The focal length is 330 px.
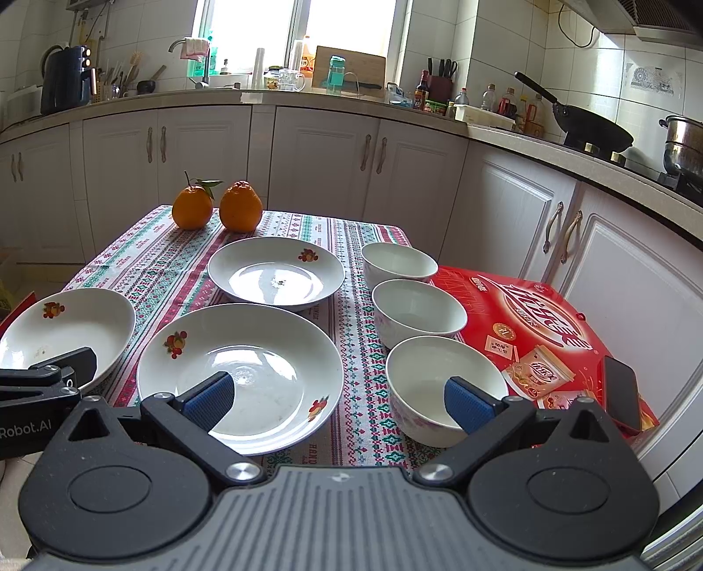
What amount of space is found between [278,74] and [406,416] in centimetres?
127.8

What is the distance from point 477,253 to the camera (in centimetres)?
103.9

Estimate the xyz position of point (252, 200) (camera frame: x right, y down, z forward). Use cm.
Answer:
(-15.4, -16.9, 50.7)

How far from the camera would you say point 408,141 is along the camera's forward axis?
1049mm

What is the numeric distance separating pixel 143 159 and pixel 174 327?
3.414 ft

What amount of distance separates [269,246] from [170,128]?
0.853m

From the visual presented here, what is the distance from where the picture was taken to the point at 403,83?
128.3cm

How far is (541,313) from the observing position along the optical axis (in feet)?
1.577

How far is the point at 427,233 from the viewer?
1.264m

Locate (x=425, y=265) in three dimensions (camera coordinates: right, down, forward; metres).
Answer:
(0.107, -0.050, 0.432)

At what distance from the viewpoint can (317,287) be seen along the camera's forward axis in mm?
408

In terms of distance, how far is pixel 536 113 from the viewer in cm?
111.3

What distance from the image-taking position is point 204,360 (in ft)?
0.910

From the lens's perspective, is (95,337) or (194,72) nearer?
(95,337)

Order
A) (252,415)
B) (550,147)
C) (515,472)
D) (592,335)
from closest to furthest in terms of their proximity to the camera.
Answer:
(515,472)
(252,415)
(592,335)
(550,147)

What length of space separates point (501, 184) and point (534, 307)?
556mm

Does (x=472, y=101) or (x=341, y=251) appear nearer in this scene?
(x=341, y=251)

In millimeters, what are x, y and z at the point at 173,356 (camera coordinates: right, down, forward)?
(-154, 47, 261)

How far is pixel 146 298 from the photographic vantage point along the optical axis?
34.4 centimetres

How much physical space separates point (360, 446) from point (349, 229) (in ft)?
1.510

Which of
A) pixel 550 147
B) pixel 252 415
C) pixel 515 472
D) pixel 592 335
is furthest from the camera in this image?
pixel 550 147

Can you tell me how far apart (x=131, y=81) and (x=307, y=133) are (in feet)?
3.324

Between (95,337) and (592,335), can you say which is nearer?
(95,337)
